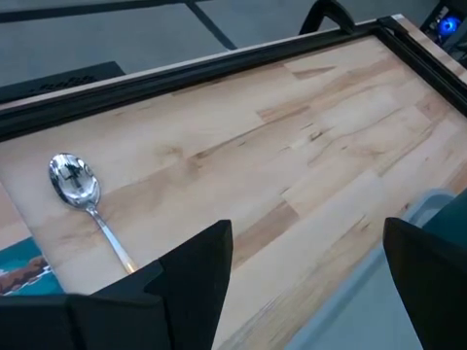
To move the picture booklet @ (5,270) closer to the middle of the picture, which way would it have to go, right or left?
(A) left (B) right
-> B
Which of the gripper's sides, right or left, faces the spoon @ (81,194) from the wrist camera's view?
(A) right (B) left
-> B
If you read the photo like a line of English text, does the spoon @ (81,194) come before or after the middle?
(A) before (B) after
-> A
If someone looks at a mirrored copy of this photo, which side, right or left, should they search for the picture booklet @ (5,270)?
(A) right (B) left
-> A
